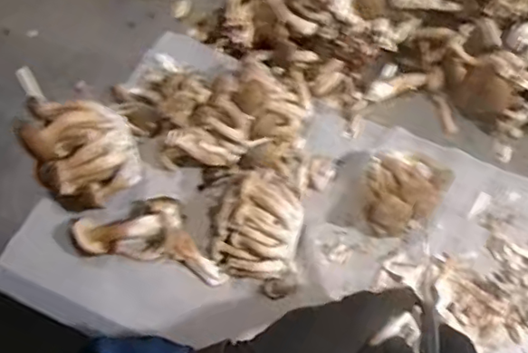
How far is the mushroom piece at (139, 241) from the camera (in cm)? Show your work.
Endpoints: (70, 235), (227, 275)
True size ≈ 14.8 cm
Size in the image = √((227 − 70)² + (275 − 235)²) = 162 px
Focal length ≈ 590 px
Distance from the camera = focal length × true size ÷ size in the image = 590 × 14.8 ÷ 162 = 53.9 cm
